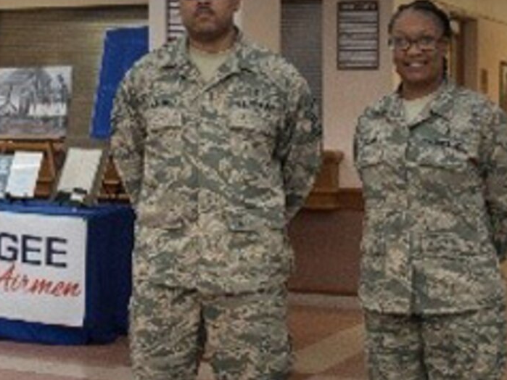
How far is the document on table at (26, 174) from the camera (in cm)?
810.9
